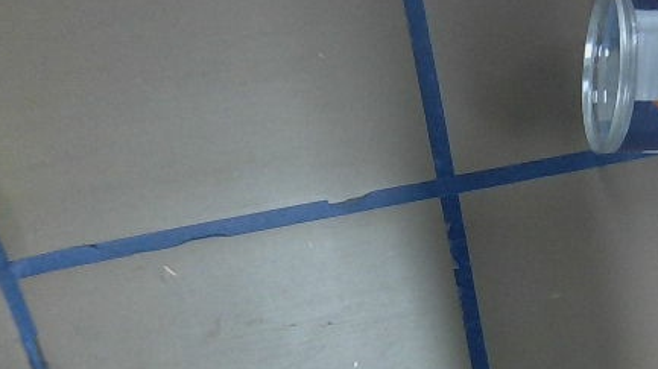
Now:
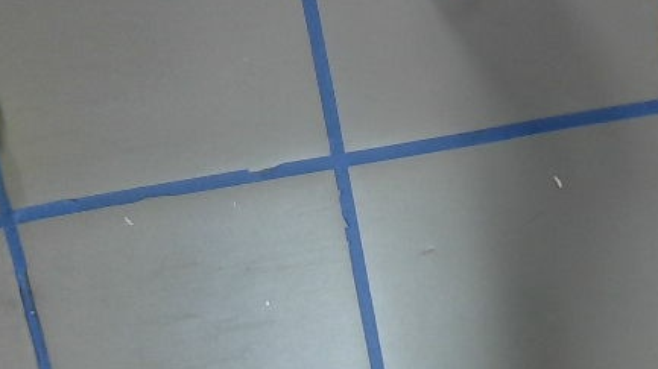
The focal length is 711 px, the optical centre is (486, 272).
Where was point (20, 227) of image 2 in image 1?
[23, 282]
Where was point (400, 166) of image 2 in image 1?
[526, 190]
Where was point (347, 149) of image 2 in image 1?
[457, 171]
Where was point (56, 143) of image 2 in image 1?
[63, 172]
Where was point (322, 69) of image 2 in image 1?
[425, 64]
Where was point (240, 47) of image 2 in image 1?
[312, 36]
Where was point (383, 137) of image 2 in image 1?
[505, 153]
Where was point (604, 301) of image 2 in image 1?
out of view
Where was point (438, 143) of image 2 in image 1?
[576, 160]
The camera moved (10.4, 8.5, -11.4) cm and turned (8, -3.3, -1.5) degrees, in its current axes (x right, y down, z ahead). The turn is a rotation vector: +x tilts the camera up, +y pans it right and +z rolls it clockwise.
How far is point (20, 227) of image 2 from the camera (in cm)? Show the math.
In image 1: (23, 282)
Lens distortion: small
Corrected for the turn = (23, 282) rotated by (-8, 3.3, 1.5) degrees = (74, 369)
Shift in y = 369 − 227 = 142 px
Pixels from centre = 369 − 272 = 97 px
Depth = (focal length × move down − pixels from centre × move ahead) / shift = (711 × 8.5 − 97 × (-11.4)) / 142 = (6043.5 − (-1105.8)) / 142 = 7149.3 / 142 = 50.3 cm
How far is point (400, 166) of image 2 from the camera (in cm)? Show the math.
In image 1: (526, 190)
Lens distortion: small
Corrected for the turn = (526, 190) rotated by (-8, 3.3, 1.5) degrees = (568, 291)
Shift in x = 568 − 400 = 168 px
Pixels from centre = 568 − 486 = 82 px
Depth = (focal length × move right − pixels from centre × move ahead) / shift = (711 × 10.4 − 82 × (-11.4)) / 168 = (7394.4 − (-934.8)) / 168 = 8329.2 / 168 = 49.6 cm
